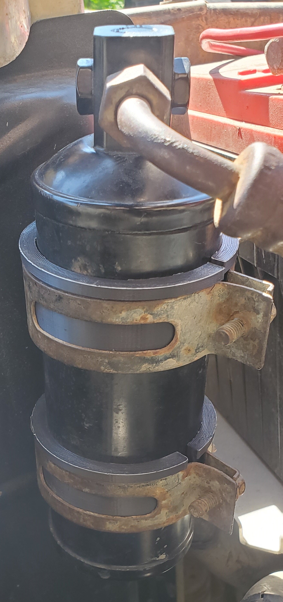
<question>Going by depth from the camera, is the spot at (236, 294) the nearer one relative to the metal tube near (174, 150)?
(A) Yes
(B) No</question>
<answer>B</answer>
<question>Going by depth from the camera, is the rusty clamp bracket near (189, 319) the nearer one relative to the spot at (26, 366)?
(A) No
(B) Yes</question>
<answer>B</answer>
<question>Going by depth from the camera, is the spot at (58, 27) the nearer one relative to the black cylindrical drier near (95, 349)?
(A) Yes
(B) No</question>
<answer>B</answer>
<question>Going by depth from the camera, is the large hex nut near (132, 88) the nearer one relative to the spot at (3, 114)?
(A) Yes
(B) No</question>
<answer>A</answer>
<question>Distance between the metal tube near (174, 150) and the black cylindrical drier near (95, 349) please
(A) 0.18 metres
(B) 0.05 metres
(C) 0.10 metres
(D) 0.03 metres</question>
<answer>C</answer>
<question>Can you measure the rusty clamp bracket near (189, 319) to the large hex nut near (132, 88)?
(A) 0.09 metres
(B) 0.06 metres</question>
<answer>A</answer>
